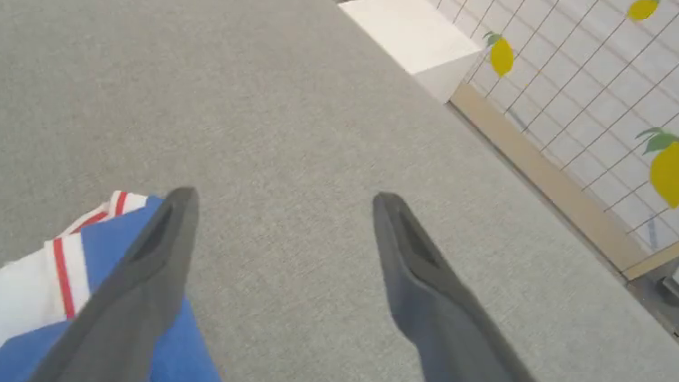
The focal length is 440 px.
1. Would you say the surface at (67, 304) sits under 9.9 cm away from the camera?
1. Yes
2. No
2.
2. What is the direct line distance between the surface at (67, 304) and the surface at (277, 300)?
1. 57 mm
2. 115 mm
2.
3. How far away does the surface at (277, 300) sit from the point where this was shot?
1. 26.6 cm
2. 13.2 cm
1.
